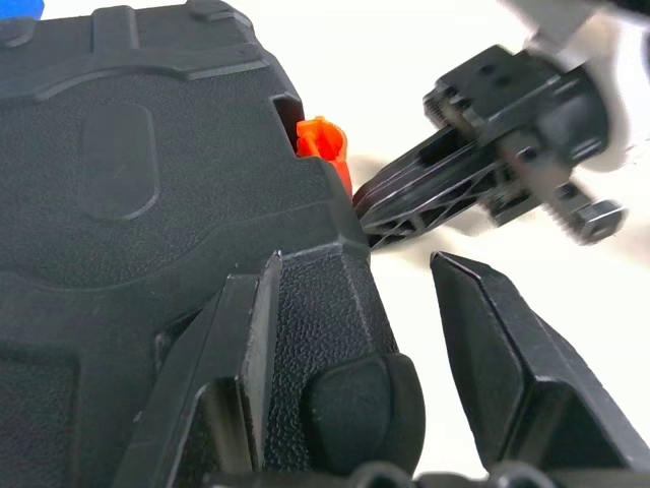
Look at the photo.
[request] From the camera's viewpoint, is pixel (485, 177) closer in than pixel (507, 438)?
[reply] no
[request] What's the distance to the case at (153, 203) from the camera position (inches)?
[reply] 4.7in
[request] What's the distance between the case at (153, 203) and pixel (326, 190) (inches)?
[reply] 2.1in
